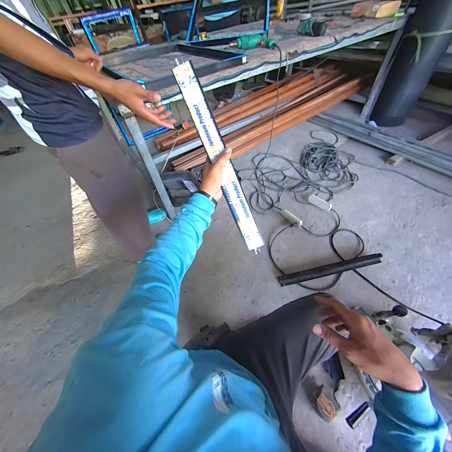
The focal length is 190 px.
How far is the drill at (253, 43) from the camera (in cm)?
118.9
